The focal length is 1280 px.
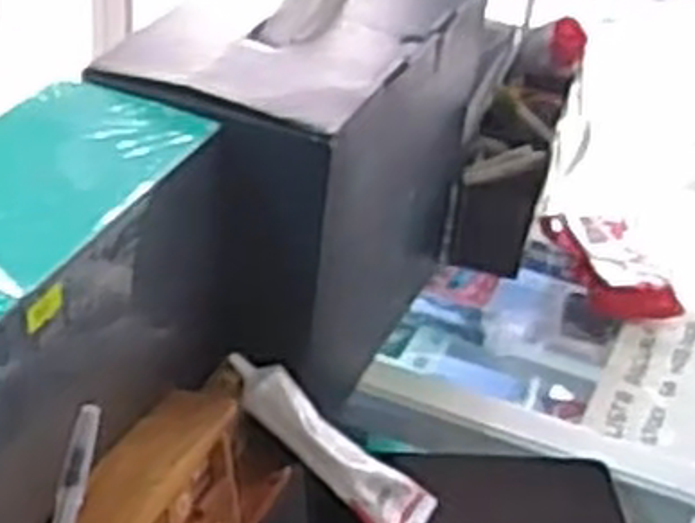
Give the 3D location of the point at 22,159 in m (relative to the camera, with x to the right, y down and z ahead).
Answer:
(-0.144, -0.045, 0.562)

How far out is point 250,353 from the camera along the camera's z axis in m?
0.653

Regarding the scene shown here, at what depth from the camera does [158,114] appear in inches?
23.43

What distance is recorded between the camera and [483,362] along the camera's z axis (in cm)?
120.2

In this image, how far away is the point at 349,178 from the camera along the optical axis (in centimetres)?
61.7

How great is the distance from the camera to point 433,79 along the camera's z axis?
70.0 centimetres

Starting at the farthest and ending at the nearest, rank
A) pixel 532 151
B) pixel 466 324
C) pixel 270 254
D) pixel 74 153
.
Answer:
1. pixel 466 324
2. pixel 532 151
3. pixel 270 254
4. pixel 74 153

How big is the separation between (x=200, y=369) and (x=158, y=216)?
3.18 inches

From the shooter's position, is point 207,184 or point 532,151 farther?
point 532,151

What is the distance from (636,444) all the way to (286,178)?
28.4 cm

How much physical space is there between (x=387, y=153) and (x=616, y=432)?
0.769 ft

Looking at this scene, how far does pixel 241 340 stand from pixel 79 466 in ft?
0.548

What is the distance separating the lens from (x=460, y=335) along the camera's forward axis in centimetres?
122.6

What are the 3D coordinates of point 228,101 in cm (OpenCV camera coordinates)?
(-5.5, -7.4, 60.1)

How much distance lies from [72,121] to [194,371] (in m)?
0.142

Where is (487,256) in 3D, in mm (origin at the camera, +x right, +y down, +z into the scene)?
(93, -3, 874)

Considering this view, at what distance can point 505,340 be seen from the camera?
1237 millimetres

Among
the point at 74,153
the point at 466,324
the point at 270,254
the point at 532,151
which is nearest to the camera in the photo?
the point at 74,153

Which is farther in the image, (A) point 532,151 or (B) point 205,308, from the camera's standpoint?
(A) point 532,151

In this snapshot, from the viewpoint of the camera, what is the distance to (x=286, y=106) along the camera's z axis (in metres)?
0.606

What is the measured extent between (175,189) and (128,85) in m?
0.054

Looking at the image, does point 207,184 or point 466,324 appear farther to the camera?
point 466,324

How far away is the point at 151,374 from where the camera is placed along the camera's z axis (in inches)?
24.71
